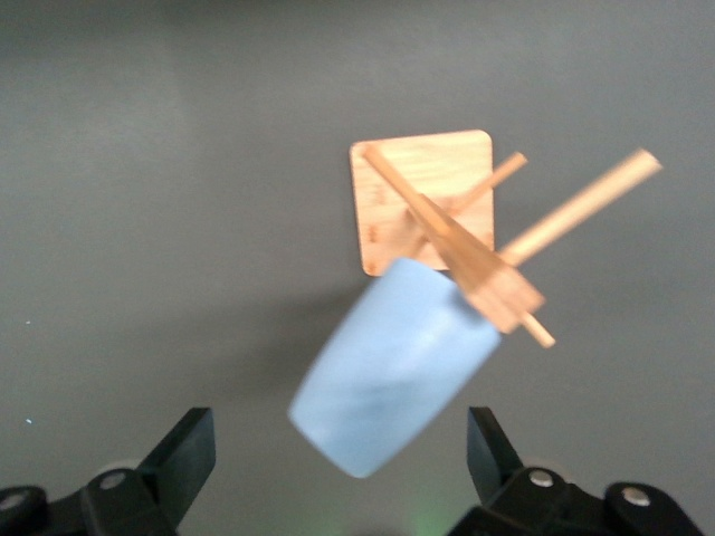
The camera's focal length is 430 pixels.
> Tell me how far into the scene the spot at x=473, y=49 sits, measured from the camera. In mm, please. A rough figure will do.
About 480 millimetres
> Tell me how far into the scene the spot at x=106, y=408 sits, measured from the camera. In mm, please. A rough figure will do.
About 601 millimetres
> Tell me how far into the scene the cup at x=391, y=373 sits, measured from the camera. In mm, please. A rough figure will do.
About 218 millimetres
